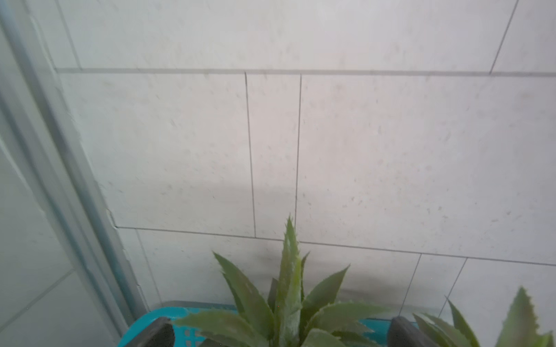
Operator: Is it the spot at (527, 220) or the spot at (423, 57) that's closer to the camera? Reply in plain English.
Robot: The spot at (423, 57) is nearer.
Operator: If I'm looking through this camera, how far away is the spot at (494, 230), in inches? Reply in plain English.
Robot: Roughly 7.5 inches.
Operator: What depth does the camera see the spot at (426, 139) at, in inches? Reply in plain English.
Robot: Approximately 6.9 inches.
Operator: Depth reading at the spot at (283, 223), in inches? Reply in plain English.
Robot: Somewhere near 8.5 inches.
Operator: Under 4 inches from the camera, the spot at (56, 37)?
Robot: no
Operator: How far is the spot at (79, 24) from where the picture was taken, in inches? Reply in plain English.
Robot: About 6.6 inches.
